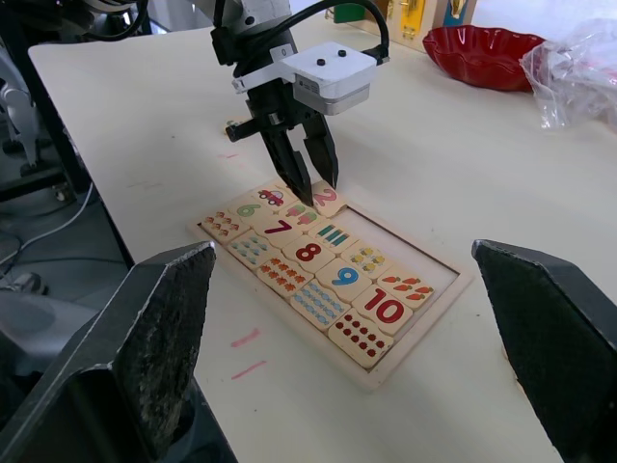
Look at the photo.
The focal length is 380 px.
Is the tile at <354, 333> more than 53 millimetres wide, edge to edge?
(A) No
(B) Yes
(A) No
